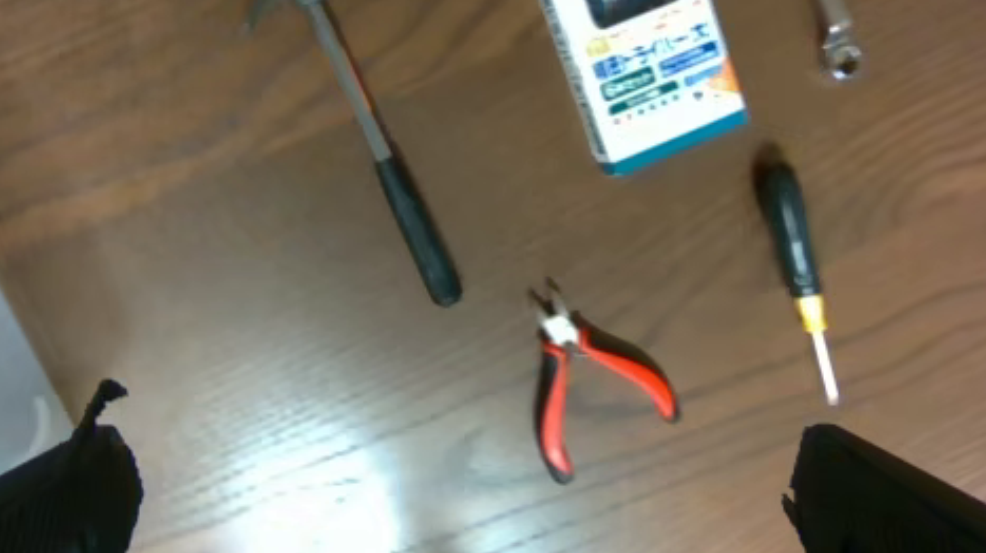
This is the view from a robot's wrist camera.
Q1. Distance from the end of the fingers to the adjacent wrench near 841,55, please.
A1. Around 36.8 centimeters

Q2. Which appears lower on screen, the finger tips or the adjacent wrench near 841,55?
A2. The finger tips

